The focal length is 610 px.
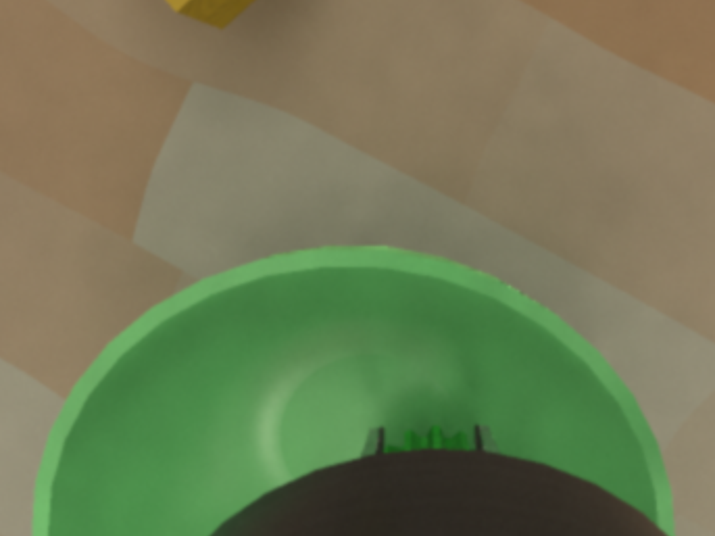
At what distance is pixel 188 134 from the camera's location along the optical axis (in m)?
0.151

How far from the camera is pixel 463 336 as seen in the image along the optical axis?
0.148 m

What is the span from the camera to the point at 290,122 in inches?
5.81

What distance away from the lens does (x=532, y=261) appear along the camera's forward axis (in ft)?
0.495

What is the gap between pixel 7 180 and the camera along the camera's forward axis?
0.158m

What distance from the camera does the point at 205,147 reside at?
15.1cm

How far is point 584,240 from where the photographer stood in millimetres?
148

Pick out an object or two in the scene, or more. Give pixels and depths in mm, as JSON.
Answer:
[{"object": "bowl", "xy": [311, 405], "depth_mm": 162}]

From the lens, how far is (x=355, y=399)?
16.1cm
